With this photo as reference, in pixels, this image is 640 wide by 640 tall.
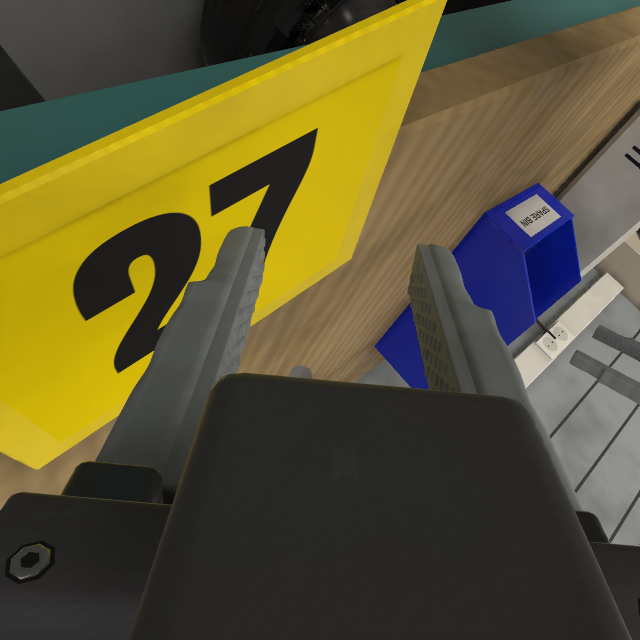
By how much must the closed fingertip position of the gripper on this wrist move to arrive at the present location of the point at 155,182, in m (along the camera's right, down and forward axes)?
(-0.060, -0.027, 0.007)

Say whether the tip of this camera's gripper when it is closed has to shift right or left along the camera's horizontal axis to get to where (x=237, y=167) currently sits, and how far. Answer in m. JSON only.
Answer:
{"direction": "left", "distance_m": 0.037}

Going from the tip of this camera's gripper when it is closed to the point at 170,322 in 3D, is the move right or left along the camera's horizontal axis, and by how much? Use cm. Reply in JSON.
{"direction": "left", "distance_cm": 3.8}

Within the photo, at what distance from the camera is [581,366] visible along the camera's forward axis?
2.077 feet

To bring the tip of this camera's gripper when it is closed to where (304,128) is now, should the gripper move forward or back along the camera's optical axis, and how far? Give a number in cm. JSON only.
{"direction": "forward", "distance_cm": 4.2}

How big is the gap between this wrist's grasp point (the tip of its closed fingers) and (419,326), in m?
0.036

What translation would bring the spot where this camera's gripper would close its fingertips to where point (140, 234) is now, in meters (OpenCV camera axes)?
(-0.071, -0.012, 0.024)

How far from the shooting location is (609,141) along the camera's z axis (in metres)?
0.774

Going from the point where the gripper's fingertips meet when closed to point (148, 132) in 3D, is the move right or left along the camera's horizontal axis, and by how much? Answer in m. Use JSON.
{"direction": "left", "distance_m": 0.057}

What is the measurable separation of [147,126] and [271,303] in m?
0.193

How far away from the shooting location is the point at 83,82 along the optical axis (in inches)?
25.90

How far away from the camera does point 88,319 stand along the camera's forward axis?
0.211 meters

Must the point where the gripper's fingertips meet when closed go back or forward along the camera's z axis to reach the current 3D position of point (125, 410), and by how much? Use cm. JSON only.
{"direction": "back", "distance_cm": 7.7}

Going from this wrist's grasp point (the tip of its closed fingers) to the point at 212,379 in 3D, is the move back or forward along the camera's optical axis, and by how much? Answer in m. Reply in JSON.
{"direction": "back", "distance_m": 0.068}

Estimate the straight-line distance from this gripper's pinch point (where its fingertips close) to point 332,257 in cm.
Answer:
18.6

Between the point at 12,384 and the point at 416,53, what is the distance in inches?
8.44

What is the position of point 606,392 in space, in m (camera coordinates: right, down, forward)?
(0.655, 0.166, 1.211)

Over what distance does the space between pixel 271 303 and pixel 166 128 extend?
0.189 metres

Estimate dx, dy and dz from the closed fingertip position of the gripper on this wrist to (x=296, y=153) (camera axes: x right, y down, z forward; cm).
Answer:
(-1.6, -5.0, 5.3)

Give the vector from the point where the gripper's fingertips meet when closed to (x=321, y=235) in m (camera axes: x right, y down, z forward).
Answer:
(-0.005, -0.030, 0.142)
